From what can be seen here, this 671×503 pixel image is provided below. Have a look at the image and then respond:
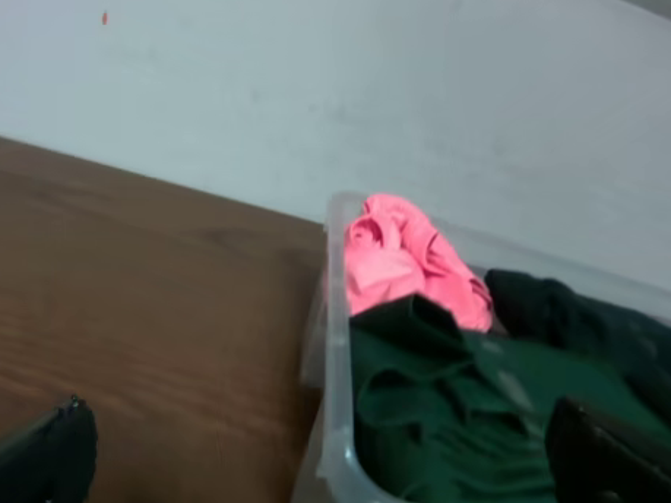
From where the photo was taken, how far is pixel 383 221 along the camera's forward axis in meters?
0.355

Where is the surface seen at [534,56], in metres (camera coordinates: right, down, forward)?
(0.226, -0.223, 0.552)

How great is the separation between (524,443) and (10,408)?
0.943ft

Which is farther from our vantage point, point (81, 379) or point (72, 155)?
point (72, 155)

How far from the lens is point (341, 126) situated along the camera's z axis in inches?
22.51

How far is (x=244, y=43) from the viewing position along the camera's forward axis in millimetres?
519

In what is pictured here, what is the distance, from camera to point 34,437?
0.250 feet

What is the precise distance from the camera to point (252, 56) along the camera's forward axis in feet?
1.726

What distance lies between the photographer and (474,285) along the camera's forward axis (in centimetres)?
37.3

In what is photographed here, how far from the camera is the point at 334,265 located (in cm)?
28.2

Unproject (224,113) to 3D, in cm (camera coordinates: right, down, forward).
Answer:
(-13.2, -16.3, 55.5)

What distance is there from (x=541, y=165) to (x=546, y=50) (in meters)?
0.140

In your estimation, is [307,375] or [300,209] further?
[300,209]

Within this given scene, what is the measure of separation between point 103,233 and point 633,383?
0.449 m

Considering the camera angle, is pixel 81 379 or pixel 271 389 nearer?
pixel 81 379

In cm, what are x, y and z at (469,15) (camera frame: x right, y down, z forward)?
(14.6, -25.8, 52.4)

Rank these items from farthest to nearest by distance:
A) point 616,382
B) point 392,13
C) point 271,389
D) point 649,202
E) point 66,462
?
point 649,202
point 392,13
point 271,389
point 616,382
point 66,462

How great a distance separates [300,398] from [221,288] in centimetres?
13.8

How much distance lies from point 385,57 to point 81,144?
1.235 feet

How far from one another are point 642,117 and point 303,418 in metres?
0.555

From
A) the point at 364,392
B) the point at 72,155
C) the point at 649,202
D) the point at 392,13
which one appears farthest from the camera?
the point at 649,202

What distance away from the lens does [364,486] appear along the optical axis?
16.0cm

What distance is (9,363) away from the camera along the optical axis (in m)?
0.300
